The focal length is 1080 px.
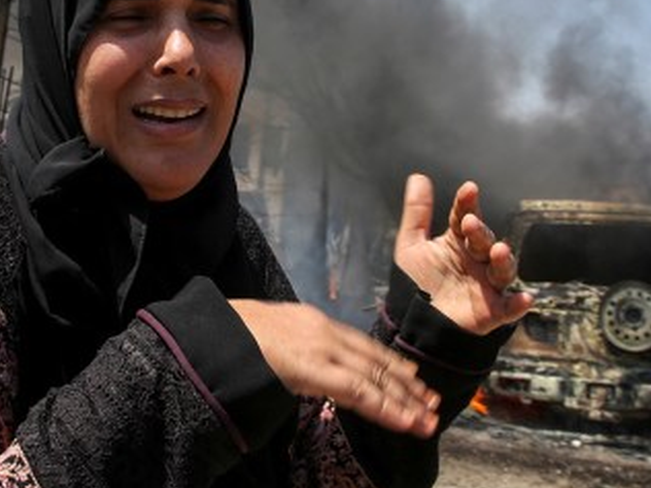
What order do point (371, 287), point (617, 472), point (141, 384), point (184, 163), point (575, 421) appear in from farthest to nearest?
1. point (371, 287)
2. point (575, 421)
3. point (617, 472)
4. point (184, 163)
5. point (141, 384)

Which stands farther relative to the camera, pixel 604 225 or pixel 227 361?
pixel 604 225

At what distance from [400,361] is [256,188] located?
21.6 meters

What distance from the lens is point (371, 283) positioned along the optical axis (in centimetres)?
1908

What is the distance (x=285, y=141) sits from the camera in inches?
789

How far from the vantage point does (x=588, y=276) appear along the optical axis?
10075 mm

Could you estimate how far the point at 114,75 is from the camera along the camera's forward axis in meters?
1.21

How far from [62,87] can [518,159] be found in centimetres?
1552

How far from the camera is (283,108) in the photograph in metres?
20.0

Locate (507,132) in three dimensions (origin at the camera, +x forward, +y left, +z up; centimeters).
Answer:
(1657, -280, 172)

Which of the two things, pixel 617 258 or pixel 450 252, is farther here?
pixel 617 258

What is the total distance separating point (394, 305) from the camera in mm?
1375

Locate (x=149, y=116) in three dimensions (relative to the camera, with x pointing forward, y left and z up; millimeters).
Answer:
(1225, 202, 147)

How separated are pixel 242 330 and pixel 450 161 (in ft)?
53.5

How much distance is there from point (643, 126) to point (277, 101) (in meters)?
6.67

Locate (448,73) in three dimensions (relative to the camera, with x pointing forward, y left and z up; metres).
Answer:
(17.35, -1.98, 2.77)

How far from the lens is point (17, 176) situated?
4.07ft

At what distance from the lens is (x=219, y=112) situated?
129 centimetres

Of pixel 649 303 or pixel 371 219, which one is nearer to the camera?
pixel 649 303

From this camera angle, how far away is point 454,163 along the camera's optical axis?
55.8 feet

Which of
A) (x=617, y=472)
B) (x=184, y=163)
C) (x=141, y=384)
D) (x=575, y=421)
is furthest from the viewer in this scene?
(x=575, y=421)

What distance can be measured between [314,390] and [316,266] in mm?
19648

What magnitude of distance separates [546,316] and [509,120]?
8.86 metres
